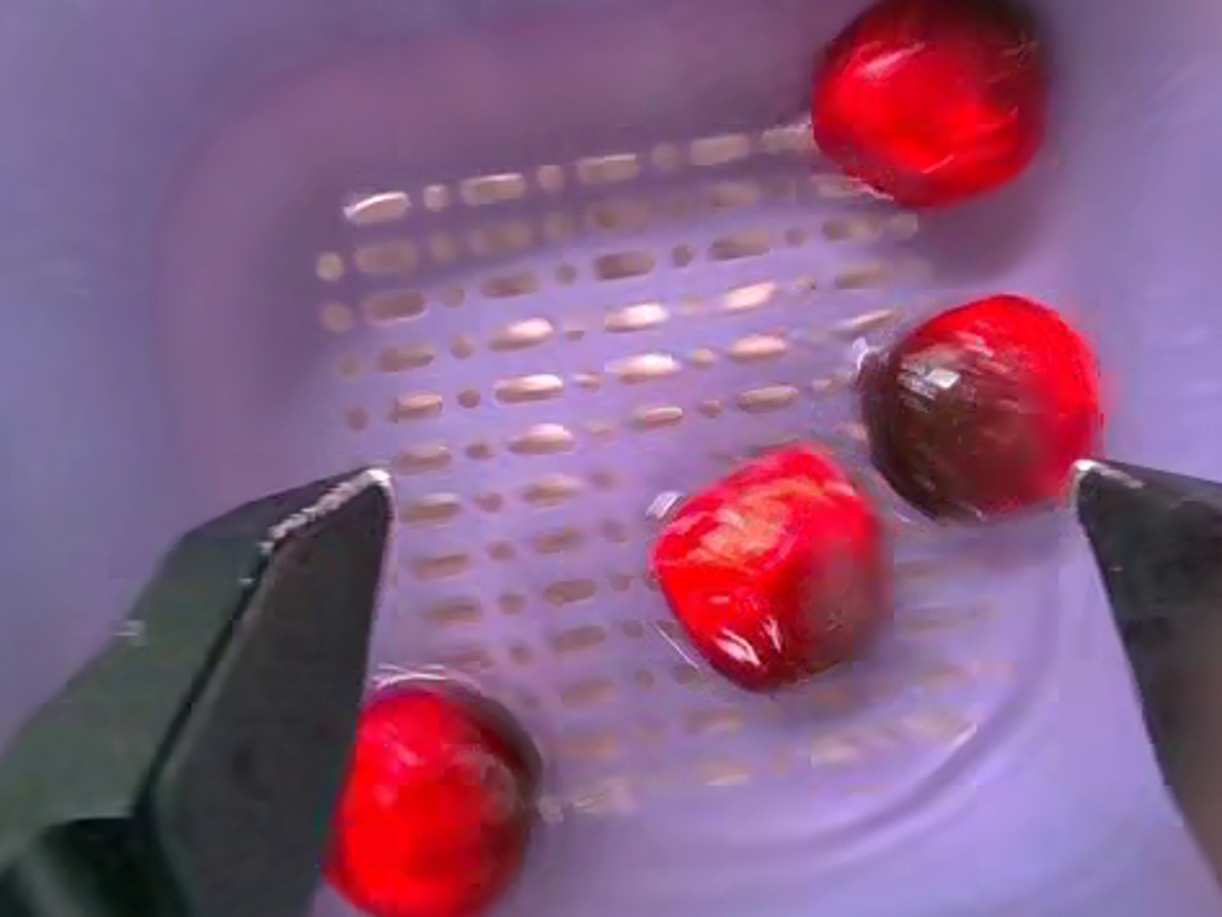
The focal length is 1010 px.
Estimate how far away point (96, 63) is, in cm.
10.8
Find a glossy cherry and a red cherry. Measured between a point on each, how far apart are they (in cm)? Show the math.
Glossy cherry: at (983, 401), depth: about 13.5 cm
Red cherry: at (931, 89), depth: about 13.1 cm
Difference across the image: about 4.2 cm
Depth difference = 13.5 - 13.1 = 0.4 cm
Straight-line distance = sqrt(difference across the image^2 + depth difference^2) = sqrt(4.2^2 + 0.4^2) = 4.2 cm
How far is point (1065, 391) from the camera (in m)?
0.134
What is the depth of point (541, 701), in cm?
15.4
